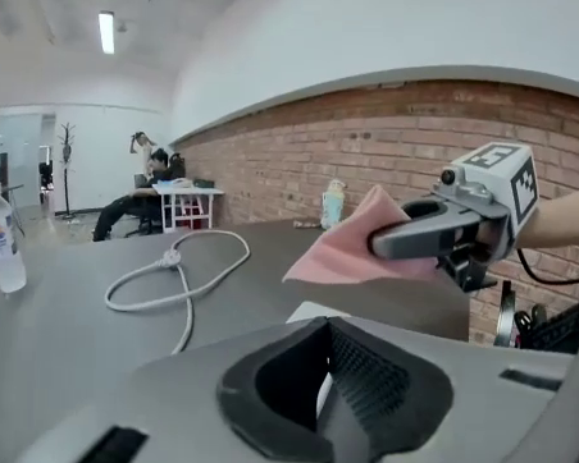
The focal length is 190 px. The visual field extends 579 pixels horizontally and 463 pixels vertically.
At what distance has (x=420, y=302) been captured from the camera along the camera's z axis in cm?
34.2

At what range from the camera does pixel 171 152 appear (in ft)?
14.084

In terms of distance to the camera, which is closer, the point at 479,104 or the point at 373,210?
the point at 373,210

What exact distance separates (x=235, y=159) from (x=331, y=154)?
116.3 cm

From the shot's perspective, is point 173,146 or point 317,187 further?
point 173,146

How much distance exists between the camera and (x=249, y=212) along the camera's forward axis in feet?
5.485

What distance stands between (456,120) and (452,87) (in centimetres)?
13.9

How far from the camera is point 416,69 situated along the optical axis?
0.464 m

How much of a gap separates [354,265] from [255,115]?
65.73 inches

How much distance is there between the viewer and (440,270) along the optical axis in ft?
0.579

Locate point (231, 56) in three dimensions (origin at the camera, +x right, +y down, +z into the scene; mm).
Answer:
(-655, -1725, 1526)

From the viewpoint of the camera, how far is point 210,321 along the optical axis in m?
0.291

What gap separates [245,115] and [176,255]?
1605mm

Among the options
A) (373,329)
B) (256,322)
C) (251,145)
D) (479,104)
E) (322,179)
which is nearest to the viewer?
(373,329)

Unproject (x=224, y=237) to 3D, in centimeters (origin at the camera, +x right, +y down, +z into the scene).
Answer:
(-22.5, 2.1, 67.5)

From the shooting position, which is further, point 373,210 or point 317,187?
point 317,187

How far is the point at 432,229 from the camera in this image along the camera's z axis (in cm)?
13.3

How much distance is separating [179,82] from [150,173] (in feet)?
8.446

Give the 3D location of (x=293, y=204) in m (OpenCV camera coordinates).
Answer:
(0.026, -0.173, 1.212)

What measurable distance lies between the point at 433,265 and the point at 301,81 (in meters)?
1.100

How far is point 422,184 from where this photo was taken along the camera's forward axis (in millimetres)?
631

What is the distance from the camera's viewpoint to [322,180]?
102.0cm

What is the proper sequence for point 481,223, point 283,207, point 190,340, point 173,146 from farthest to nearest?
point 173,146
point 283,207
point 190,340
point 481,223
